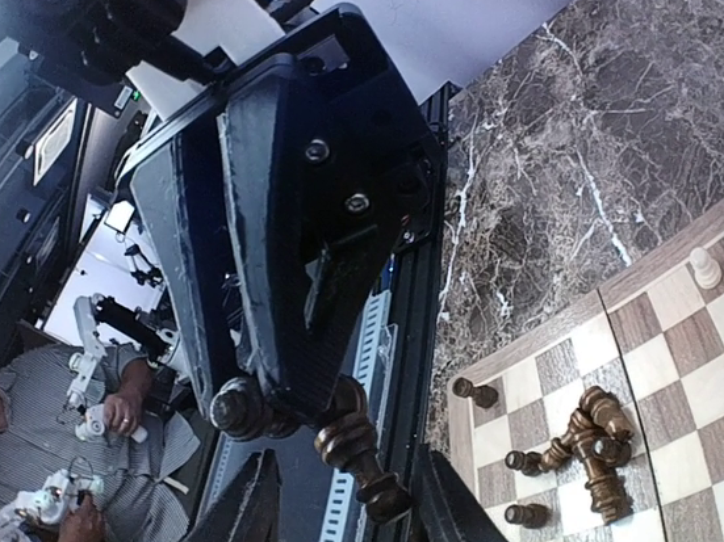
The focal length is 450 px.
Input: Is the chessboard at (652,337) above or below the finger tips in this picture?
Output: above
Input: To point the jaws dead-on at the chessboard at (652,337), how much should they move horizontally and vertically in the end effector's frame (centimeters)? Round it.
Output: right: 17; down: 5
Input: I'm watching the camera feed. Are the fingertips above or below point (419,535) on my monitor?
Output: above
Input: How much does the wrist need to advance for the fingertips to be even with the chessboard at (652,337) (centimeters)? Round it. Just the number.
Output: 11
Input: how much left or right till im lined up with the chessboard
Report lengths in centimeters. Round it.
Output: right: 17
